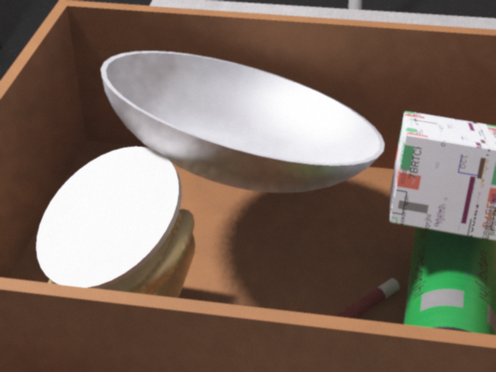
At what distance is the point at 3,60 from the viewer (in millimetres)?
2342

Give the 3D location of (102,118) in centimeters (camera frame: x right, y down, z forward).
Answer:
(-11.1, -5.1, 81.7)

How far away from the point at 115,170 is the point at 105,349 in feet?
0.409

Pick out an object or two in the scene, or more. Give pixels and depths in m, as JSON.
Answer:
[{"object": "bowl", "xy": [238, 122], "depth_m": 0.723}]

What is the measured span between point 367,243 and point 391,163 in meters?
0.089

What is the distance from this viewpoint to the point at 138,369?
0.538 meters

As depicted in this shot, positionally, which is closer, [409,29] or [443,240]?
[443,240]

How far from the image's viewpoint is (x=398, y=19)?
38.68 inches

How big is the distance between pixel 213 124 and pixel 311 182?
0.132 metres

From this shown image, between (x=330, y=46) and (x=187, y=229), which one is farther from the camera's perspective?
(x=330, y=46)

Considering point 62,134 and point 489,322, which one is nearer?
point 489,322

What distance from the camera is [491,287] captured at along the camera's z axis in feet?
2.048

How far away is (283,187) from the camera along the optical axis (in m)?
0.605

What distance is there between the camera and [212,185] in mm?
782

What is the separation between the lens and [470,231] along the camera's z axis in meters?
0.604

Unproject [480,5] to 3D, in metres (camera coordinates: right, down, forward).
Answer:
(0.541, -0.418, 2.481)

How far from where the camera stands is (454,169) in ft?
1.959

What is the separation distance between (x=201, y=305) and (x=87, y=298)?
0.183 feet
